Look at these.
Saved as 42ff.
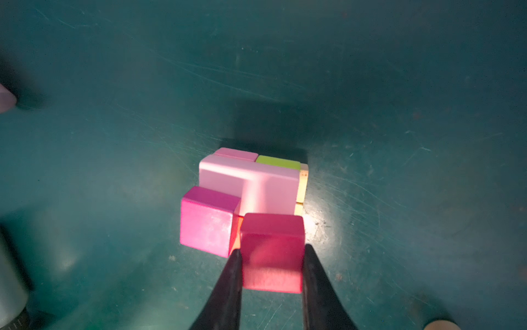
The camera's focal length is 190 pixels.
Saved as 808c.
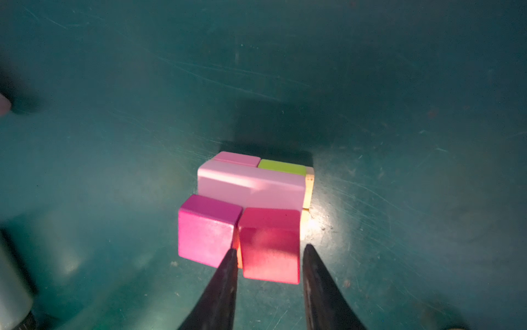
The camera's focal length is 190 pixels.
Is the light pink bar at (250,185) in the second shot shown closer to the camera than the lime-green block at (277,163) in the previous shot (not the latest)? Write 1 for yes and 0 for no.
1

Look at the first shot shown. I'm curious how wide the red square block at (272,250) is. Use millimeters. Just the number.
28

